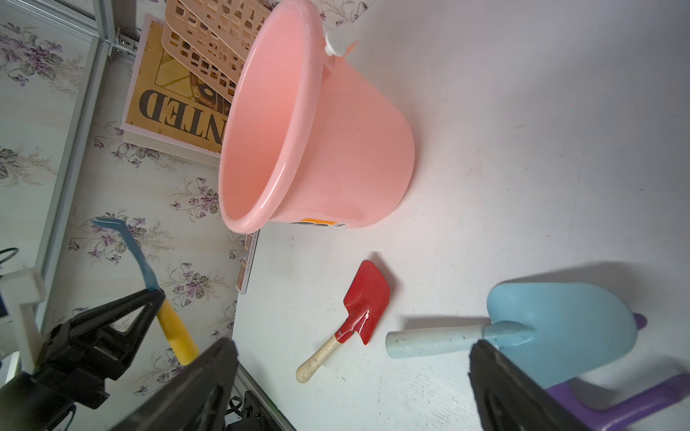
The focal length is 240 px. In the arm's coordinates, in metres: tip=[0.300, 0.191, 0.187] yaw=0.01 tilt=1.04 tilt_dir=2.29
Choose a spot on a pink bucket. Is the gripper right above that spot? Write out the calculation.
Pink bucket: at (317, 156)
Where the gripper would land: (502, 314)
Offset right in the picture ≈ -0.078 m
Offset up in the picture ≈ 0.119 m
Picture right, in the arm's axes = (cos(yaw), sin(yaw)) = (cos(0.01), sin(0.01)) = (1.000, 0.010)
Picture up, in the arm's axes = (-sin(yaw), cos(yaw)) = (-0.010, 1.000)
Move = offset right × picture right + offset up × picture up = -0.078 × (1.000, 0.010) + 0.119 × (-0.010, 1.000) = (-0.079, 0.118) m
Goal = tip + move = (0.300, 0.191) + (-0.079, 0.118) = (0.221, 0.309) m
Distance to move = √((-0.079)² + 0.118²) = 0.142 m
Lined up (within 0.02 m)? 0.142 ≥ 0.02, so no
